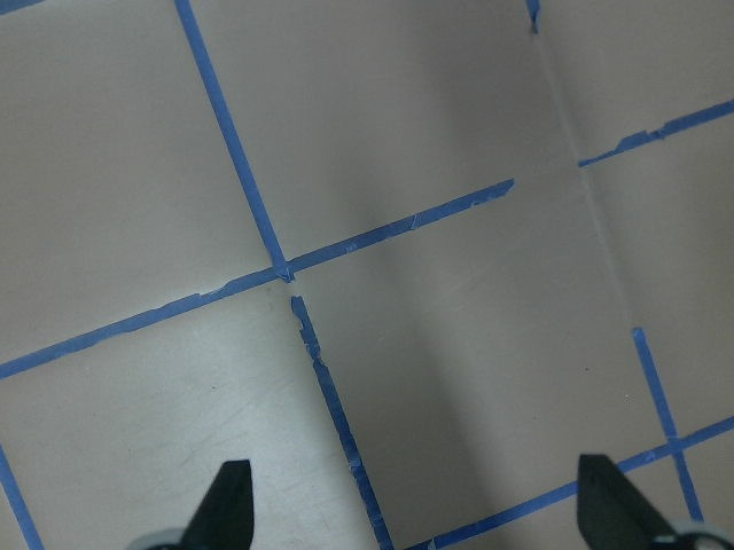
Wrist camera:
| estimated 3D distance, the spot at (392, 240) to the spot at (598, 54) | 21.1 cm |
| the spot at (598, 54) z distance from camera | 40.3 cm |
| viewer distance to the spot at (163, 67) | 37.9 cm |
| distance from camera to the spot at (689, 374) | 42.2 cm |
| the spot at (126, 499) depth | 39.2 cm |
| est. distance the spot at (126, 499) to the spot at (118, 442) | 4.3 cm |
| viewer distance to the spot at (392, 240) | 39.8 cm |
